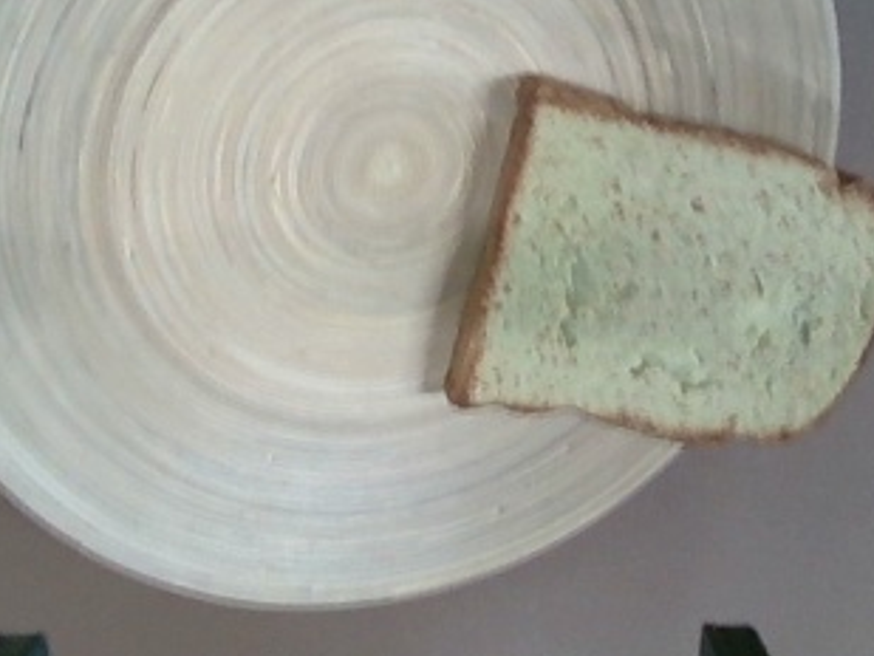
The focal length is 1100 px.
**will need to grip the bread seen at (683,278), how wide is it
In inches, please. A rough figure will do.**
I'd put it at 6 in.

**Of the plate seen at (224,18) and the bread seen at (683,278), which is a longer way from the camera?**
That's the bread.

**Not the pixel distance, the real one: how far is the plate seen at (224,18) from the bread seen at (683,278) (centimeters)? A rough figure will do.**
They're about 17 cm apart.

